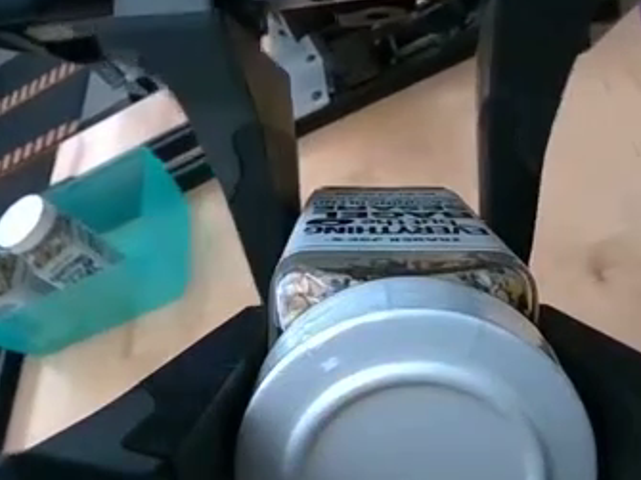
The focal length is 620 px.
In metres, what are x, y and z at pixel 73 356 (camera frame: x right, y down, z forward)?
(-0.206, 0.097, 0.524)

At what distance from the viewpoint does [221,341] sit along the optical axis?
8.9cm

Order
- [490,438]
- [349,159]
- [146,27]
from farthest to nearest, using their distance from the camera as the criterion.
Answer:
[349,159] > [146,27] > [490,438]

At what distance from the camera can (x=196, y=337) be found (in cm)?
47.0

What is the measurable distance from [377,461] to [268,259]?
71 mm

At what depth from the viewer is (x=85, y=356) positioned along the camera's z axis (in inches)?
20.37

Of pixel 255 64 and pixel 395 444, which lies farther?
pixel 255 64

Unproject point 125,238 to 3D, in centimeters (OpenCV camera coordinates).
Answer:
(-17.9, -0.2, 57.8)

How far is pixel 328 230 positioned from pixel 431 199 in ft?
0.09

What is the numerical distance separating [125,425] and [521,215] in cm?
9.0

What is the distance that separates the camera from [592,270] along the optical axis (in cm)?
34.8

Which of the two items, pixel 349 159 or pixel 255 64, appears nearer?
pixel 255 64

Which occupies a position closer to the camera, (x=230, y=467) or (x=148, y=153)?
(x=230, y=467)

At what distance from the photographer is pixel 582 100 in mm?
418

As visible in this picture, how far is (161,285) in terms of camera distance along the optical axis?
1.616 ft

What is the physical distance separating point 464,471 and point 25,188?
9.128 ft

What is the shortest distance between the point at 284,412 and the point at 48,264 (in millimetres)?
441

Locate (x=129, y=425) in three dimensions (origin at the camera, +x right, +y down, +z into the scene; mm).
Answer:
(-20, 19, 66)

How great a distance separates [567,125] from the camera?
0.41m

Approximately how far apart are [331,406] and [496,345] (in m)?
0.02

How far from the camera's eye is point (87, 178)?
0.54m

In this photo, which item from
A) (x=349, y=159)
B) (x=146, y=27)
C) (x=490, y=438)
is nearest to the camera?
(x=490, y=438)

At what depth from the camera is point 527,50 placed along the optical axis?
0.380 ft
